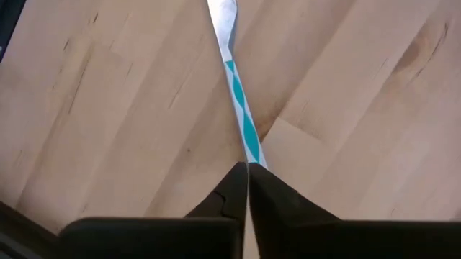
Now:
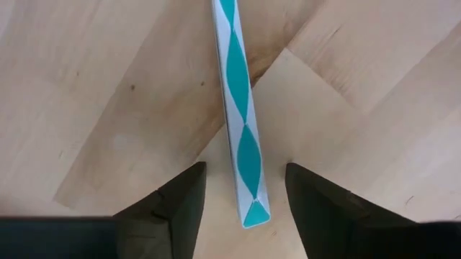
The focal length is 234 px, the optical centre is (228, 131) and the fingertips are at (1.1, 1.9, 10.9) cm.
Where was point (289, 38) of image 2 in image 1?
[279, 110]
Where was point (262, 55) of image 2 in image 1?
[264, 123]
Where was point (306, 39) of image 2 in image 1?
[291, 107]
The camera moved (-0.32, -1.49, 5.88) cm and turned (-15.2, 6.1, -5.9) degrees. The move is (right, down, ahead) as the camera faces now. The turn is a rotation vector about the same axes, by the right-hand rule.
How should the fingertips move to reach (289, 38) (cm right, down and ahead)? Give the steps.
Same point in image 1: (279, 110)
Lens distortion: small
With the camera's turn undone = (279, 110) rotated by (15.2, -6.1, 5.9) degrees = (261, 50)
Parallax in x = 261 - 289 = -28 px
Pixels from centre = 261 - 228 = 33 px
Depth = (focal length * move right - pixels from centre * move ahead) / parallax = (234 * (-0.32) - 33 * 5.88) / (-28) = (-74.88 - 194.04) / (-28) = -268.92 / (-28) = 9.6 cm
Right of the camera = (x - centre x) * depth / focal length = (289 - 228) * 9.6 / 234 = 2.5 cm
Down from the camera = (y - centre y) * depth / focal length = (38 - 131) * 9.6 / 234 = -3.8 cm
From the fingertips = (right, down, depth) - fingertips = (2.5, -3.8, 9.6) - (1.1, 1.9, 10.9) = (1.4, -5.7, -1.3) cm
Between the fingers? no
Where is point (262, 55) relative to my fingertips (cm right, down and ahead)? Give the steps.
Same point in image 1: (264, 123)
Lens distortion: small
With the camera's turn undone = (264, 123) rotated by (15.2, -6.1, 5.9) degrees = (244, 62)
Parallax in x = 244 - 262 = -18 px
Pixels from centre = 244 - 228 = 16 px
Depth = (focal length * move right - pixels from centre * move ahead) / parallax = (234 * (-0.32) - 16 * 5.88) / (-18) = (-74.88 - 94.08) / (-18) = -168.96 / (-18) = 9.4 cm
Right of the camera = (x - centre x) * depth / focal length = (262 - 228) * 9.4 / 234 = 1.4 cm
Down from the camera = (y - centre y) * depth / focal length = (55 - 131) * 9.4 / 234 = -3.1 cm
From the fingertips = (right, down, depth) - fingertips = (1.4, -3.1, 9.4) - (1.1, 1.9, 10.9) = (0.3, -5.0, -1.5) cm
Between the fingers? no
